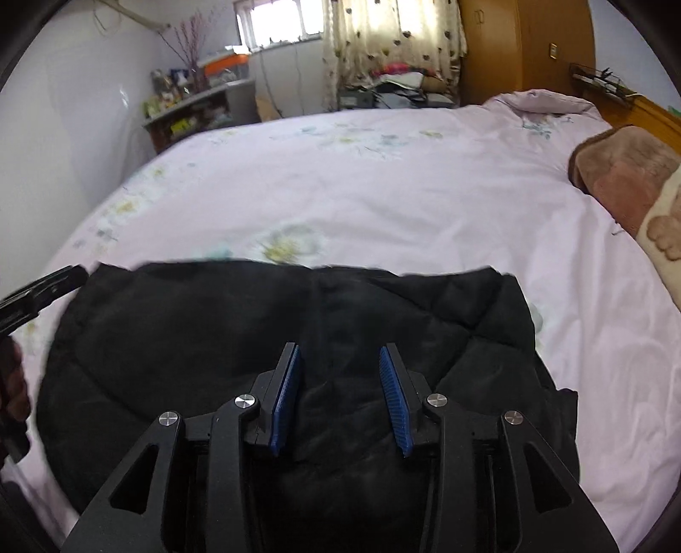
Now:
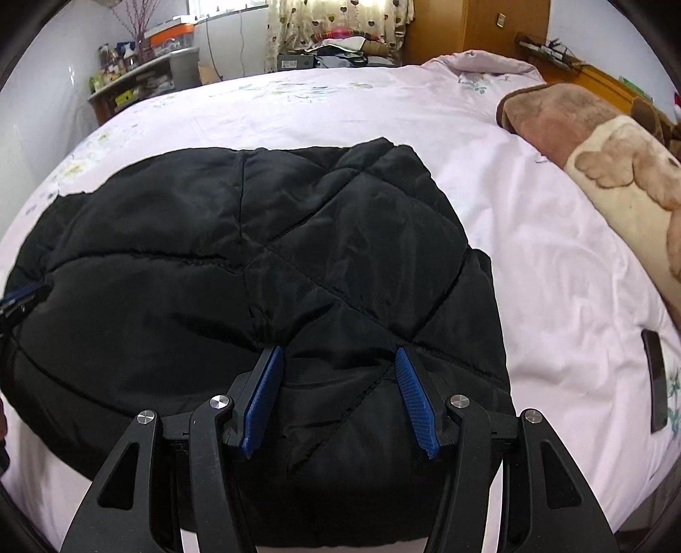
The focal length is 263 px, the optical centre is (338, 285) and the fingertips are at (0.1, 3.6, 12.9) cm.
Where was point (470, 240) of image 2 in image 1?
[551, 360]
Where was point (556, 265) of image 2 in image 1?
[628, 373]
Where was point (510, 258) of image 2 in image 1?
[589, 376]
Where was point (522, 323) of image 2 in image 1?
[588, 454]
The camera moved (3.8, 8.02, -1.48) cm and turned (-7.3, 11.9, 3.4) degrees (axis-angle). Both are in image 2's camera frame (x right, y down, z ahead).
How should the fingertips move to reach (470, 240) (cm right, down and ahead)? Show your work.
Match in image 1: (551, 360)
Lens distortion: too large to triangulate
Depth by eye ≈ 23.2 cm
Right of the camera ≈ 12.9 cm
Down from the camera ≈ -4.5 cm
From the fingertips = (right, down, depth) - fingertips = (12.9, -4.5, 23.2) - (0.1, 3.6, 12.9) = (12.8, -8.1, 10.3) cm
Between the fingers? no
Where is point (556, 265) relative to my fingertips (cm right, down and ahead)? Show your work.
Match in image 1: (628, 373)
Lens distortion: too large to triangulate
Depth by eye ≈ 21.9 cm
Right of the camera ≈ 24.6 cm
Down from the camera ≈ -2.2 cm
From the fingertips = (right, down, depth) - fingertips = (24.6, -2.2, 21.9) - (0.1, 3.6, 12.9) = (24.5, -5.8, 9.0) cm
Between the fingers? no
